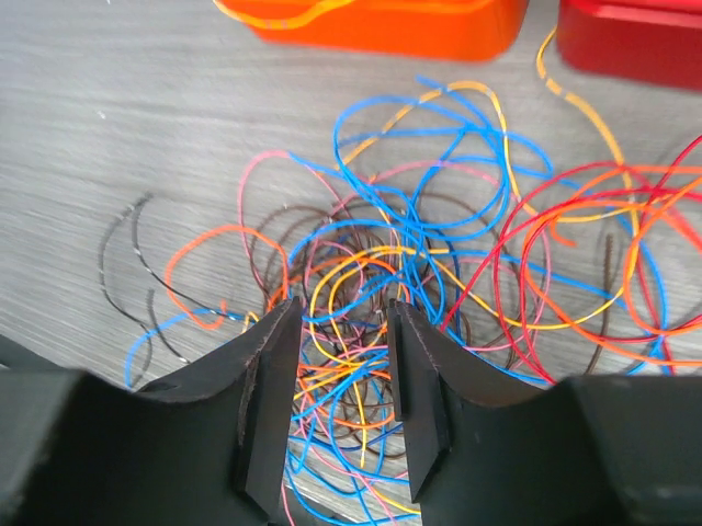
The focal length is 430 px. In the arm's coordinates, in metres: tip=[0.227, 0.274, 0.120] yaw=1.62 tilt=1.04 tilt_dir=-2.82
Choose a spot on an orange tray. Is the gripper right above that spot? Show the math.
Orange tray: pixel (462, 30)
Going straight down, the gripper lands at: (423, 311)
Gap right in the image ≈ 0.033 m
Gap up in the image ≈ 0.138 m
Image right, in the arm's axes = (cos(yaw), sin(yaw)) = (cos(1.62), sin(1.62)) = (-0.049, 0.999)
Image up, in the arm's axes = (-sin(yaw), cos(yaw)) = (-0.999, -0.049)
Move = gap right × image right + gap up × image up = 0.033 × (-0.049, 0.999) + 0.138 × (-0.999, -0.049) = (-0.139, 0.026) m
New position = tip + move = (0.227, 0.274) + (-0.139, 0.026) = (0.088, 0.300) m
Length of the move = √((-0.139)² + 0.026²) = 0.141 m
Lined up (within 0.02 m)? 0.141 ≥ 0.02, so no
